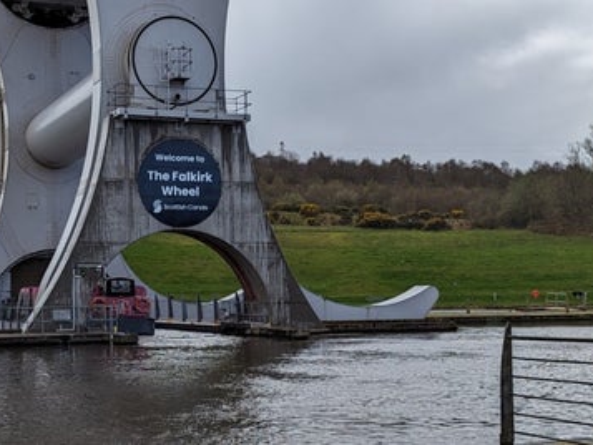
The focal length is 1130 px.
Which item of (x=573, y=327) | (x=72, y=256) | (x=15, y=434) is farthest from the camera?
(x=573, y=327)

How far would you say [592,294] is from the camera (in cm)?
6846

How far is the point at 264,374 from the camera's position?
22.9 metres

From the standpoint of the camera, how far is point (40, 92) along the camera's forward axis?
153 ft

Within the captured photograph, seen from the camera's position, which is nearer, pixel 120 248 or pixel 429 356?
pixel 429 356

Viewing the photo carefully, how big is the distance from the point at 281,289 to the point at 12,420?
22888 mm

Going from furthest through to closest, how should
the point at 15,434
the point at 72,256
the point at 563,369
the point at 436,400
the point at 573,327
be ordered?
the point at 573,327, the point at 72,256, the point at 563,369, the point at 436,400, the point at 15,434

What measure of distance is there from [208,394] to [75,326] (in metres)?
15.8

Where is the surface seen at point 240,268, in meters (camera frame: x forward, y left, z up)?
(38.55, 1.93, -1.56)

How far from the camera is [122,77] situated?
121ft

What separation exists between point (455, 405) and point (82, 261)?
19921mm

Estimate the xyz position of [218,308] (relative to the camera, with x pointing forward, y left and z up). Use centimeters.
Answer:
(4678, 324, -355)

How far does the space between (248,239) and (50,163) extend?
12.2 meters

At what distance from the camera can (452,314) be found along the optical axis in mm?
52605

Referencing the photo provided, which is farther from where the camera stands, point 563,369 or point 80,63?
point 80,63

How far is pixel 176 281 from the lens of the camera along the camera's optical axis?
2922 inches

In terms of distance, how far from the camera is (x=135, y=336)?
3335 cm

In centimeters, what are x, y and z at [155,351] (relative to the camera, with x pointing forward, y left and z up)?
(3026, 380, -348)

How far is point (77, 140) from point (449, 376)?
24.3 metres

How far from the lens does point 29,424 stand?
15.2m

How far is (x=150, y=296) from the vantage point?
47.7 metres

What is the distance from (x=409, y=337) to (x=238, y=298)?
7925 mm

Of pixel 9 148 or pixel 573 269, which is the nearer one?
pixel 9 148
